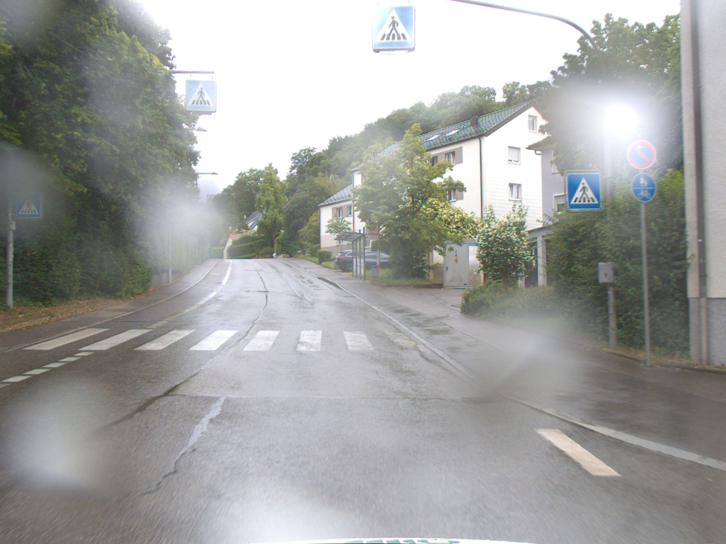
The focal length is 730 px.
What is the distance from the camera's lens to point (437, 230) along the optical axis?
131 feet

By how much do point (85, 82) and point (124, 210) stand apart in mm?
9277

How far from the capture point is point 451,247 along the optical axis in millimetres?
40716

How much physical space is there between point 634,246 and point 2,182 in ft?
48.6

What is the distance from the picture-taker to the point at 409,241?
4128cm

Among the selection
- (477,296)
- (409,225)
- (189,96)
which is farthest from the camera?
(409,225)

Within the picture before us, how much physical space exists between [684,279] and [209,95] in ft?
40.1

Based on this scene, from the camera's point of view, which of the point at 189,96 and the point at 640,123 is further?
the point at 640,123

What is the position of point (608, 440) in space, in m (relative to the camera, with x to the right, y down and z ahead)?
(2.22, 1.46, 6.64)

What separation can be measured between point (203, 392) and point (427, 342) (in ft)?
21.2

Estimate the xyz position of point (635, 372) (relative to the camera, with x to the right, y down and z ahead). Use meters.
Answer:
(3.79, 1.34, 10.18)

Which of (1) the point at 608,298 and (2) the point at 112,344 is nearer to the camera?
(1) the point at 608,298

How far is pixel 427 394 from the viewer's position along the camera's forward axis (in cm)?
906

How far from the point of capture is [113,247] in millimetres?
25429

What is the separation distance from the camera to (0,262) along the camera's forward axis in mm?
17539

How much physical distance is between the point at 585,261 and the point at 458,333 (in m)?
3.88

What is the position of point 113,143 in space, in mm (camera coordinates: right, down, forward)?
(-7179, -3512, 21046)

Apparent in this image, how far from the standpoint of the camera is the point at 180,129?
3758 centimetres

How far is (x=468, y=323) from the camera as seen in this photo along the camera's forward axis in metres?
18.3

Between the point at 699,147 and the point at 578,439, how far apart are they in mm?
6018

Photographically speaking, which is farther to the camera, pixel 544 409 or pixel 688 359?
pixel 688 359

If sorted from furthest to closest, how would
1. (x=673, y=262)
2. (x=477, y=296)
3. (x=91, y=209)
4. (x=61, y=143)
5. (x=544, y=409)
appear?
(x=91, y=209) → (x=477, y=296) → (x=61, y=143) → (x=673, y=262) → (x=544, y=409)

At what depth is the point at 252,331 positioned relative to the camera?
55.6 ft
